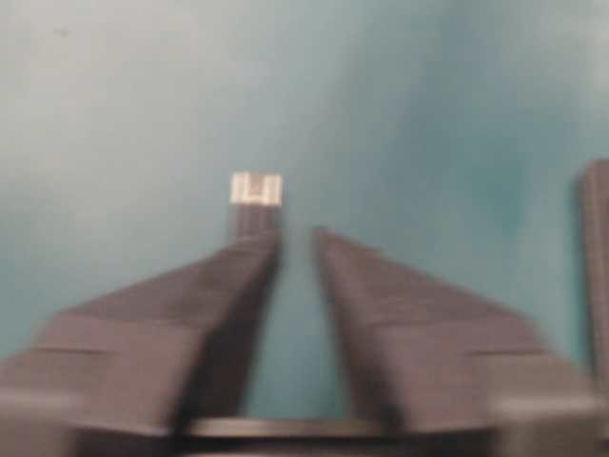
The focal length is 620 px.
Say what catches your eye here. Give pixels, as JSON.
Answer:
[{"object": "plug", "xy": [255, 190]}]

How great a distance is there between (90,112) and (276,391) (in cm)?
13.2

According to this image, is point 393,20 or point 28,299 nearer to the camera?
point 28,299

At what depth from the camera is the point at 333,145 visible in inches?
9.20

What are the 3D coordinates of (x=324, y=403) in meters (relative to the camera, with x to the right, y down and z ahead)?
(0.007, 0.050, 0.186)

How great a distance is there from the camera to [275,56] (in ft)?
0.85

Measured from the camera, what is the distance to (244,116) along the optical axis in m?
0.24

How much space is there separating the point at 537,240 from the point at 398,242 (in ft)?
0.16

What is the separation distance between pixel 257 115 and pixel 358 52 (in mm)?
56

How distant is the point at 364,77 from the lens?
0.25 metres

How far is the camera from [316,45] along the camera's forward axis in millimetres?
264

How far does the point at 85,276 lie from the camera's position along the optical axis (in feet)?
0.67

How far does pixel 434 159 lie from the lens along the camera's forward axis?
0.23 meters

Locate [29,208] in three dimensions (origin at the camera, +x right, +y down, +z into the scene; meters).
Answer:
(-0.095, -0.010, 0.216)

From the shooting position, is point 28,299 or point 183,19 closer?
point 28,299

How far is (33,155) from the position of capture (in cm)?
22.8

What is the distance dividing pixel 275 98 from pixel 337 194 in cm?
5.2
